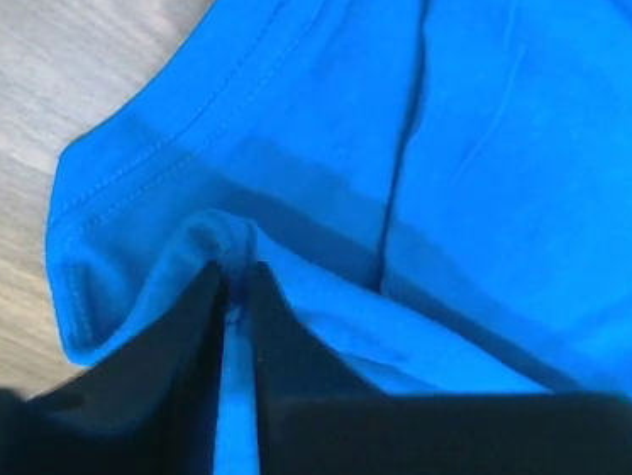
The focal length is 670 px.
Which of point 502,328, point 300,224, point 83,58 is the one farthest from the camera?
point 502,328

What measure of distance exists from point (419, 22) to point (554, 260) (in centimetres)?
8.1

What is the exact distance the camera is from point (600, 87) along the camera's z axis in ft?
0.580

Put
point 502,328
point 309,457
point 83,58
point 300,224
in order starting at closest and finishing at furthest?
point 309,457 < point 83,58 < point 300,224 < point 502,328

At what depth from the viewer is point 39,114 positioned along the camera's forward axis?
0.171 m

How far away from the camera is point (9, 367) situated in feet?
0.676

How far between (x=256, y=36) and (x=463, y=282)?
3.65 inches

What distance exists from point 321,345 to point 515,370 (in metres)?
0.133

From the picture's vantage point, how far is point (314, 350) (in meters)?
0.095

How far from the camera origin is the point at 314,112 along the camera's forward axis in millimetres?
174

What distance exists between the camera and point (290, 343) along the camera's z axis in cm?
9.7

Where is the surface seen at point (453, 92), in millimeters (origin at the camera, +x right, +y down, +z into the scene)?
(35, -38, 173)

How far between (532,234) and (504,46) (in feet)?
0.181

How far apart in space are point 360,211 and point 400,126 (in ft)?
0.086

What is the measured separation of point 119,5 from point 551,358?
16.3cm

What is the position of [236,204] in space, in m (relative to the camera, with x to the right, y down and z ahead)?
(-0.022, -0.009, 0.182)

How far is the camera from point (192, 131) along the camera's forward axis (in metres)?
0.173

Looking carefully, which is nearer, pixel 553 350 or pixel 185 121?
pixel 185 121

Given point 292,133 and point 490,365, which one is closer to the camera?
point 292,133

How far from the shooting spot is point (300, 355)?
0.304 ft

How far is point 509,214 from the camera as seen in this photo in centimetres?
19.1

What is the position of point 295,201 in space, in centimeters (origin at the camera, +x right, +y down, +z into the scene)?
(-0.6, -1.0, 18.3)
